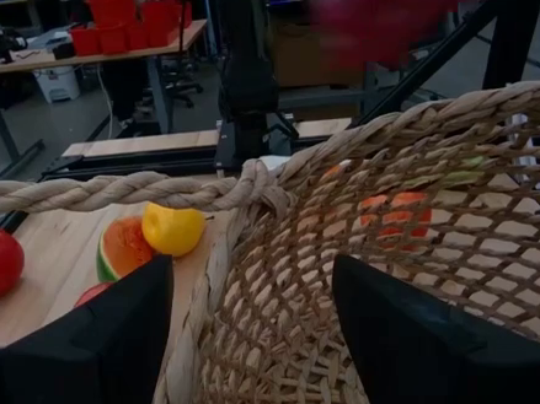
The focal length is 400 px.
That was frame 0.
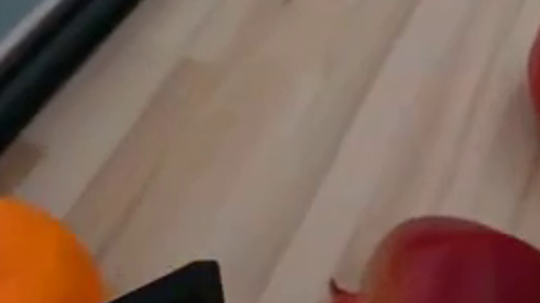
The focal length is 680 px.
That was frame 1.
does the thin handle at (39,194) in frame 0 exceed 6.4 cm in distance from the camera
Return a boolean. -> True
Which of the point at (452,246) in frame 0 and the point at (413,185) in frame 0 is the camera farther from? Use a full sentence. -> Between the point at (413,185) in frame 0 and the point at (452,246) in frame 0, the one that lies farther from the camera is the point at (452,246) in frame 0.
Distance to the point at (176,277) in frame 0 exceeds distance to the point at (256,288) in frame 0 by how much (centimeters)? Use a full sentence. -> The additional distance from the camera to the point at (176,277) in frame 0, beyond the point at (256,288) in frame 0, is 16.3 cm.
